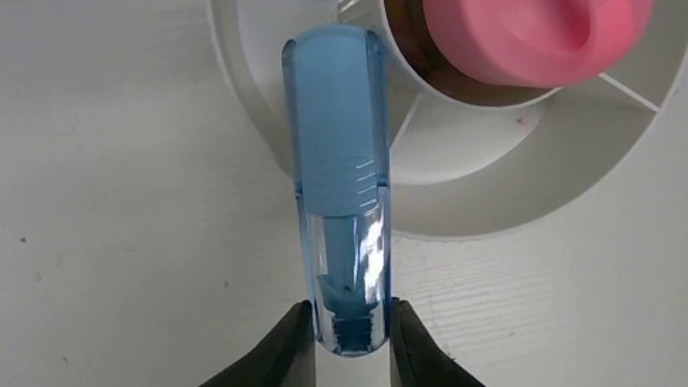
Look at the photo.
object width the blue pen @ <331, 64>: 2.3 cm
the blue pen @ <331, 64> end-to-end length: 8.2 cm
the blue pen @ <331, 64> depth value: 13.8 cm
